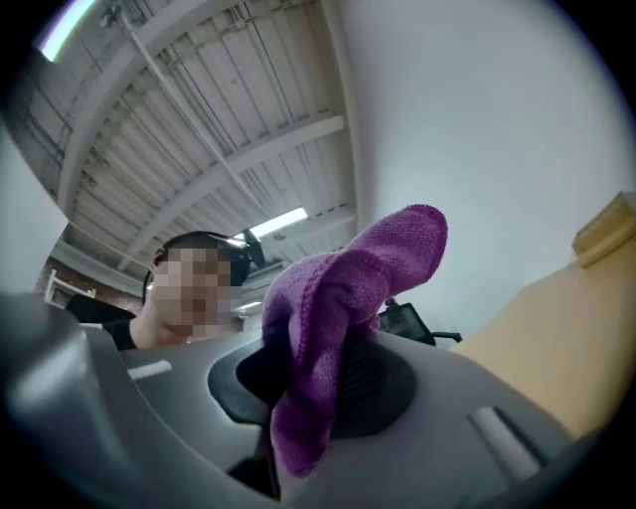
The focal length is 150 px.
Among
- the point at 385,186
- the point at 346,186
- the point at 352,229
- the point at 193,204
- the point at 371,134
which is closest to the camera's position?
the point at 371,134

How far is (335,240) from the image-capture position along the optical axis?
3744 mm

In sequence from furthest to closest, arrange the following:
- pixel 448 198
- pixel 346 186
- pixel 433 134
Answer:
pixel 346 186, pixel 448 198, pixel 433 134

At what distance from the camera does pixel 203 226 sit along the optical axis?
2147 mm

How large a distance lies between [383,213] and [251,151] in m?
1.643

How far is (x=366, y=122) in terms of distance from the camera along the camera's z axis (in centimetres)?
111.4

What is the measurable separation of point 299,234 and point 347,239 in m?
1.560

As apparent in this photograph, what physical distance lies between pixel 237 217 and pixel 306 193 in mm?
1197

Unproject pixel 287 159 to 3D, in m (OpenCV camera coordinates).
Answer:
(-0.388, -1.150, 1.717)

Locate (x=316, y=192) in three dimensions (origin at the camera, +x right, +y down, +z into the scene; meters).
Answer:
(-0.030, -0.926, 2.308)

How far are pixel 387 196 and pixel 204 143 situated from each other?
6.893 feet

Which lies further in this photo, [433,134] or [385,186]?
[385,186]

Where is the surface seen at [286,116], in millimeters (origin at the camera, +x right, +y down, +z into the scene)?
(-336, -1419, 1269)

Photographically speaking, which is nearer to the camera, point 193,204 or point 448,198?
point 448,198

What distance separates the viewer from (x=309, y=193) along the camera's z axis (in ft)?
7.521

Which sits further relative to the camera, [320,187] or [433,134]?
[320,187]

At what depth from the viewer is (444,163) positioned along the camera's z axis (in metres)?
0.634

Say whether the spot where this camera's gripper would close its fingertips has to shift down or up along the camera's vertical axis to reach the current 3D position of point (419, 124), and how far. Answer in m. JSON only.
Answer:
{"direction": "up", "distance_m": 0.802}

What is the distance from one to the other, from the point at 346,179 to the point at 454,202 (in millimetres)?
1773

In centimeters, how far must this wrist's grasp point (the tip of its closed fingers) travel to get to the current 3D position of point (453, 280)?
137.7

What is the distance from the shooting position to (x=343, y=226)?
3319mm

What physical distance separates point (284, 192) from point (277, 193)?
10.5 centimetres

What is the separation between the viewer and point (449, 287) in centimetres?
101.6

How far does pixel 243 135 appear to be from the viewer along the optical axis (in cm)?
130.4

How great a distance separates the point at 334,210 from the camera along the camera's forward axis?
2784 millimetres

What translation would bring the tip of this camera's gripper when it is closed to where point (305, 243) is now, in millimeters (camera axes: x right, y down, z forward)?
(-292, -224, 3380)

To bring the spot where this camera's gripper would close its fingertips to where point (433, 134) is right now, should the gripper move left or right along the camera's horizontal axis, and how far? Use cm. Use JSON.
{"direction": "right", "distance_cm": 65.3}
